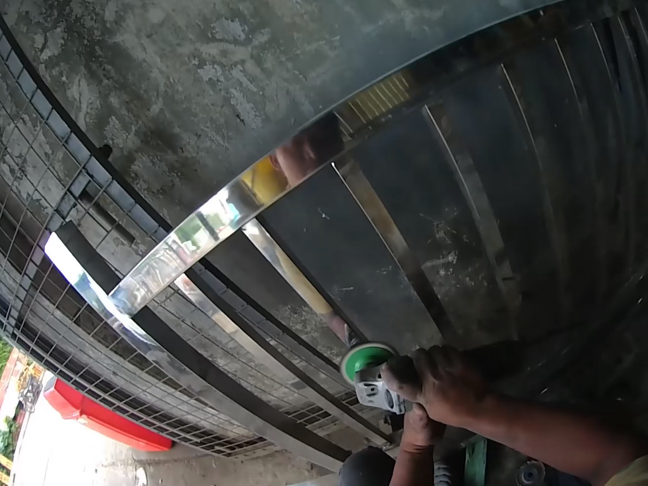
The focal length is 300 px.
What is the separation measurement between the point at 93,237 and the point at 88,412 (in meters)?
0.90

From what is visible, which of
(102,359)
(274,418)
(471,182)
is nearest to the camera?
(471,182)

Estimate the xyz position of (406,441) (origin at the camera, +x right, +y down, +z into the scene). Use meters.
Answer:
(0.124, 0.303, 0.380)

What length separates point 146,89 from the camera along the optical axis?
0.40 m

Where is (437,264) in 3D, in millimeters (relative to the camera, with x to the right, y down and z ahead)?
(283, 52, 718)

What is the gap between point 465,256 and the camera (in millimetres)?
728

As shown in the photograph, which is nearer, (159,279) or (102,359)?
(159,279)

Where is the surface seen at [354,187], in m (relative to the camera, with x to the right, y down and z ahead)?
(0.035, -0.065, 0.347)

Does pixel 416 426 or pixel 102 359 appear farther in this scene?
pixel 102 359

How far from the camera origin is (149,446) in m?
1.28

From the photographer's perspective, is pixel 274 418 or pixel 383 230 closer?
pixel 383 230

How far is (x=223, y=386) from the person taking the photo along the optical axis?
0.46 metres

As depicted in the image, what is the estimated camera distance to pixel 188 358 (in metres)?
0.43

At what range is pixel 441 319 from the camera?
17.40 inches

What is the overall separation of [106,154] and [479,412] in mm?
639

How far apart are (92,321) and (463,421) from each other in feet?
2.64

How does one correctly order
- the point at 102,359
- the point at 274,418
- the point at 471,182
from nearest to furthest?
1. the point at 471,182
2. the point at 274,418
3. the point at 102,359

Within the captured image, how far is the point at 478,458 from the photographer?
590mm

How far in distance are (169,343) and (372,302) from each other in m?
0.52

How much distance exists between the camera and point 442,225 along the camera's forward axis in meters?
0.66

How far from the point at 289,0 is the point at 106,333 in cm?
83.0

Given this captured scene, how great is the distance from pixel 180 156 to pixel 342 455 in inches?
28.54

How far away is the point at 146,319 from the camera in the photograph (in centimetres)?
40.6
